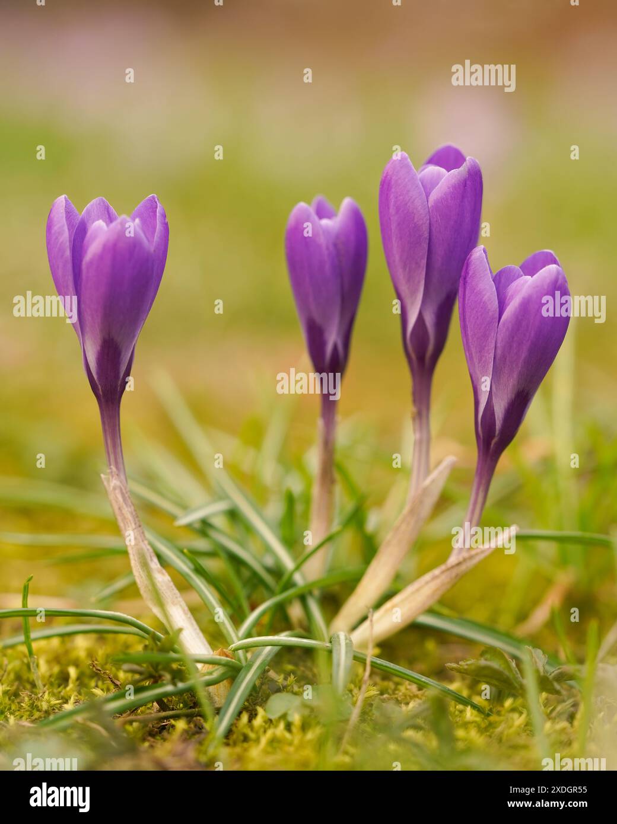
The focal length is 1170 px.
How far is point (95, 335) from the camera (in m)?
0.225
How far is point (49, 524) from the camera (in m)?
0.378
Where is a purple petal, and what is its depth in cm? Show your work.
Pixel: (449, 248)
Opposite edges: (428, 363), (468, 157)
Size in the image = sqrt((468 - 428)^2 + (363 - 157)^2) = 210 px
True size: about 4.2 cm
Distance = focal length * true size / size in the image = 1170 * 4.2 / 210 = 23.4 cm
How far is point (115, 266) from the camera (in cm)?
21.6
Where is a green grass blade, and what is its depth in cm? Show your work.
Pixel: (230, 488)
Opposite edges: (158, 379), (327, 636)
Size in the image = sqrt((327 - 158)^2 + (636 - 379)^2) = 308 px
True size: about 8.0 cm
Distance = focal length * true size / size in the image = 1170 * 8.0 / 308 = 30.4 cm
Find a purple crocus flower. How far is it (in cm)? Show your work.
Pixel: (327, 318)
Opposite edges: (314, 575), (327, 203)
Size in the image = sqrt((327 - 314)^2 + (575 - 203)^2) = 372 px
True size: about 8.0 cm
Distance = focal length * true size / size in the image = 1170 * 8.0 / 372 = 25.2 cm
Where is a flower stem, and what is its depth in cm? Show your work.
Pixel: (143, 553)
Opposite edges: (99, 405), (215, 703)
Size in the image = sqrt((215 - 99)^2 + (703 - 405)^2) = 320 px
True size: about 6.5 cm
Distance = focal length * true size / size in the image = 1170 * 6.5 / 320 = 23.8 cm
